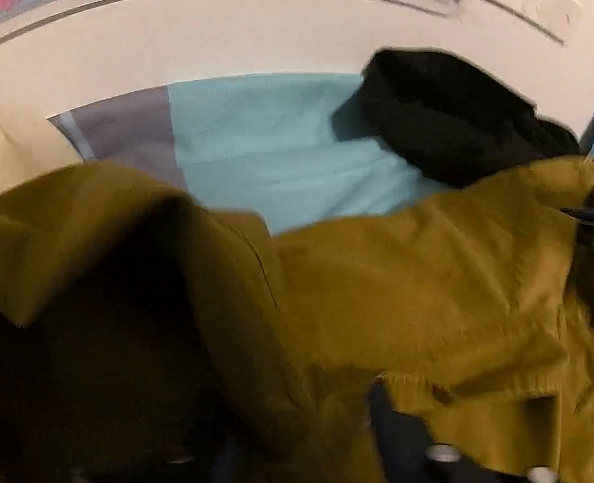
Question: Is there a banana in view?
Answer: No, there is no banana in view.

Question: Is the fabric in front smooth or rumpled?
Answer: Rumpled, with folds

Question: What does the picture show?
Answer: A rumpled olive-brown garment lies in front of a light blue and grey cloth and a bunched black fabric item, with a pale surface behind them and blurry dark gripper parts at the bottom edge.

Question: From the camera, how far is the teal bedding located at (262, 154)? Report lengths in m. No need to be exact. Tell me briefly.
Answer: Estimated at 0.31 m.

